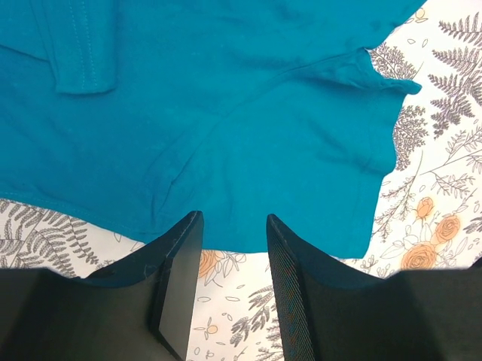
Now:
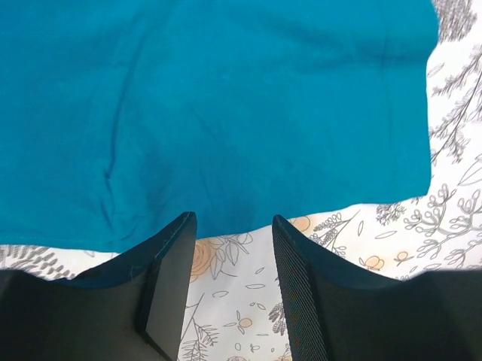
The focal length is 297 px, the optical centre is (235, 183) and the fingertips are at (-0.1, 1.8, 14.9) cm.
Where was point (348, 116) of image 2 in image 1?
[334, 194]
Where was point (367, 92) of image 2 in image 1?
[349, 183]
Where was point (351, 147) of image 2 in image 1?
[329, 214]
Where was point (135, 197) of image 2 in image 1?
[182, 204]
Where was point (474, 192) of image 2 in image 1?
[386, 264]
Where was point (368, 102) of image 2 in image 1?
[347, 189]
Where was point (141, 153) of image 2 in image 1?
[204, 175]
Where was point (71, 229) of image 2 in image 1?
[117, 213]
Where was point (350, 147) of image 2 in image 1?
[329, 213]
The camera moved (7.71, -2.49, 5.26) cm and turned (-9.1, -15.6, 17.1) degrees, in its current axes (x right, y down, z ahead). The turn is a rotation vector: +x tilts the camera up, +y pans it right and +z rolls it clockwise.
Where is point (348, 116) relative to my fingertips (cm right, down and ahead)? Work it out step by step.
Same point in image 1: (334, 194)
Lens distortion: small
Corrected for the turn = (334, 194) rotated by (9.1, 15.6, -17.1) degrees = (428, 97)
Shift in x = 428 - 348 = 80 px
Pixels from centre = 428 - 235 = 193 px
Depth = (focal length * move right - pixels from centre * move ahead) / shift = (297 * 7.71 - 193 * 5.26) / 80 = (2289.87 - 1015.18) / 80 = 1274.69 / 80 = 15.9 cm
Right of the camera = (x - centre x) * depth / focal length = (348 - 235) * 15.9 / 297 = 6.0 cm
Down from the camera = (y - centre y) * depth / focal length = (116 - 183) * 15.9 / 297 = -3.6 cm
From the fingertips = (right, down, depth) - fingertips = (6.0, -3.6, 15.9) - (-0.1, 1.8, 14.9) = (6.1, -5.4, 1.0) cm
Between the fingers? no
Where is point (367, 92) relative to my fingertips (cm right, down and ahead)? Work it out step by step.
Same point in image 1: (349, 183)
Lens distortion: small
Corrected for the turn = (349, 183) rotated by (9.1, 15.6, -17.1) degrees = (445, 78)
Shift in x = 445 - 367 = 78 px
Pixels from centre = 445 - 235 = 210 px
Depth = (focal length * move right - pixels from centre * move ahead) / shift = (297 * 7.71 - 210 * 5.26) / 78 = (2289.87 - 1104.6) / 78 = 1185.27 / 78 = 15.2 cm
Right of the camera = (x - centre x) * depth / focal length = (367 - 235) * 15.2 / 297 = 6.8 cm
Down from the camera = (y - centre y) * depth / focal length = (92 - 183) * 15.2 / 297 = -4.7 cm
From the fingertips = (right, down, depth) - fingertips = (6.8, -4.7, 15.2) - (-0.1, 1.8, 14.9) = (6.9, -6.5, 0.3) cm
Between the fingers? no
